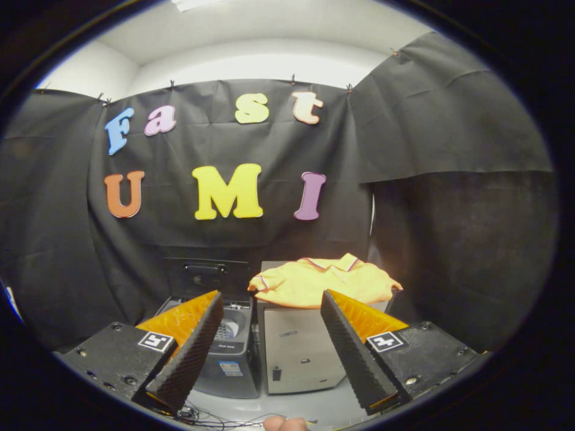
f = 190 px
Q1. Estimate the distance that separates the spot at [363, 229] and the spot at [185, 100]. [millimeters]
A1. Estimated: 1363 mm.

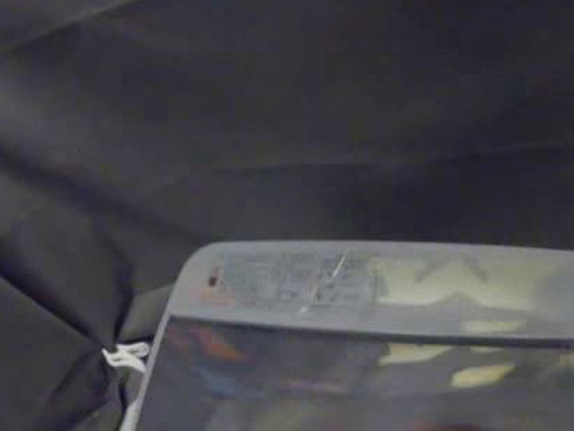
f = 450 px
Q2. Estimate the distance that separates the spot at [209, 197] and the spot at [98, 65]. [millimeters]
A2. Estimated: 315 mm.

